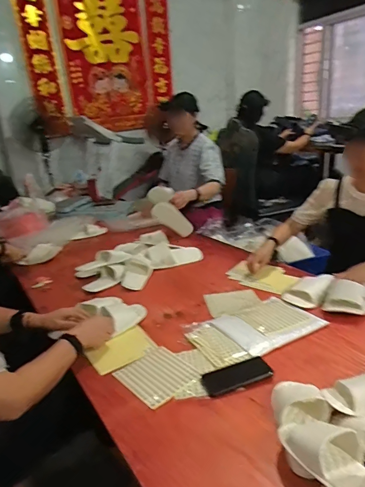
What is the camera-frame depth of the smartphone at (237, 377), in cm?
86.4
